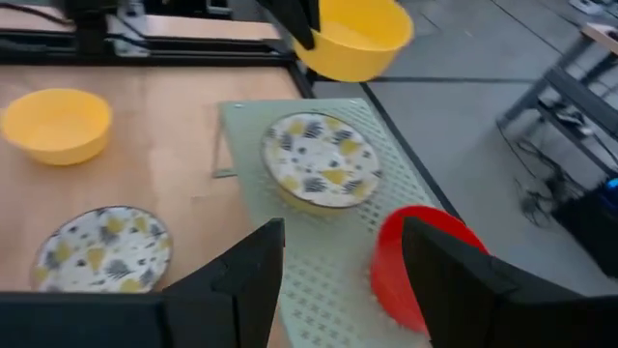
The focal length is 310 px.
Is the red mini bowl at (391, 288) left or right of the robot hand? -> It's right for the red mini bowl at (391, 288).
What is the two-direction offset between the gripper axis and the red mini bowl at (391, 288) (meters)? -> It's 0.055 m right and 0.120 m down in the gripper's frame.
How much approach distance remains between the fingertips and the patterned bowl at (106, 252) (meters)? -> 0.212 m along the approach axis.
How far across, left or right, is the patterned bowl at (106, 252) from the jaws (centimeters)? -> Roughly 25.0 cm left.
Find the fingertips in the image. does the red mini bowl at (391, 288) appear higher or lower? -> The red mini bowl at (391, 288) is lower in the image.
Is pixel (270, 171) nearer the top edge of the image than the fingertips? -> Yes.
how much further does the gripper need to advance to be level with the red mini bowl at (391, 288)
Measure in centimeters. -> The red mini bowl at (391, 288): 11.2 cm.
